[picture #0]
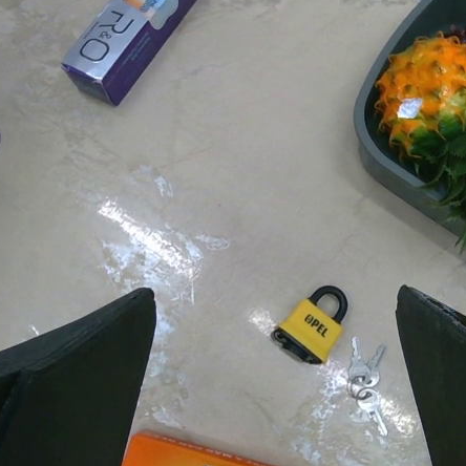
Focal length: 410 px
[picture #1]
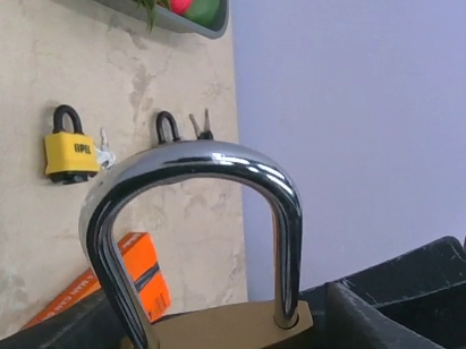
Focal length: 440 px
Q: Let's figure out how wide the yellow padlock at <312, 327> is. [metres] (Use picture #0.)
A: ~0.043 m
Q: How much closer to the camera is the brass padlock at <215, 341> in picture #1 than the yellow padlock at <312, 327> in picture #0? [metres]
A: 0.208 m
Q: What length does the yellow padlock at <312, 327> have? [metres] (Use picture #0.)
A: ~0.068 m
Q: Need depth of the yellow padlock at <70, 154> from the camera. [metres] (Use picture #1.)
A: ~0.375 m
